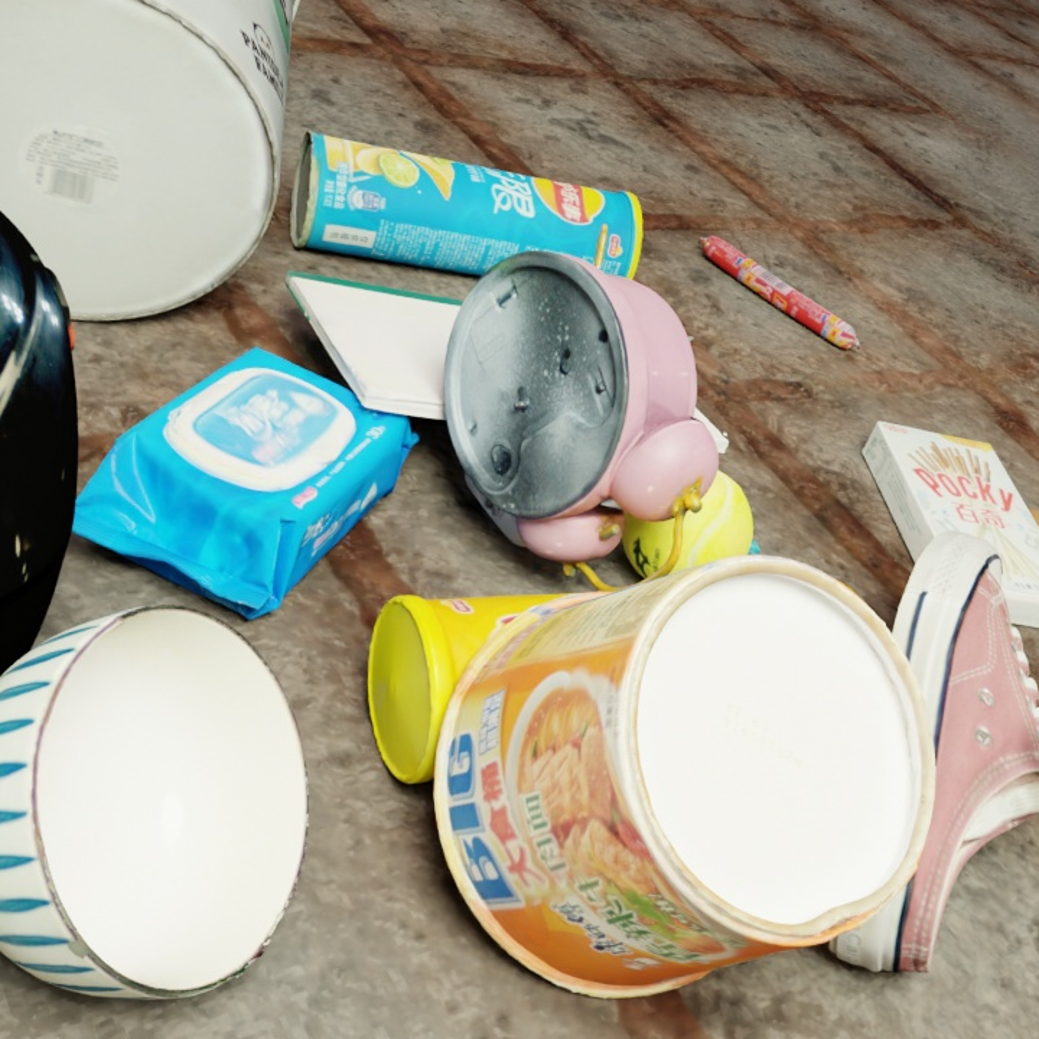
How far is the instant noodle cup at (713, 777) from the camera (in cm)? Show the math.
Opposite edges: (435, 777), (934, 777)
Real size across the line of sight ≈ 17.0 cm
Apparent size = 934 - 435 = 499 px
Focal length ≈ 1320 px
Depth = focal length * real size / apparent size = 1320 * 17.0 / 499 = 45.0 cm
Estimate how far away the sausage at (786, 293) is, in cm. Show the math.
Opposite edges: (700, 240), (858, 346)
Real size across the line of sight ≈ 14.1 cm
Apparent size = sqrt((858 - 700)^2 + (346 - 240)^2) = 190 px
Depth = focal length * real size / apparent size = 1320 * 14.1 / 190 = 98.0 cm
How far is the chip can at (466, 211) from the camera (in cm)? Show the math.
Opposite edges: (294, 187), (641, 253)
Real size across the line of sight ≈ 22.4 cm
Apparent size = sqrt((641 - 294)^2 + (253 - 187)^2) = 353 px
Depth = focal length * real size / apparent size = 1320 * 22.4 / 353 = 83.8 cm
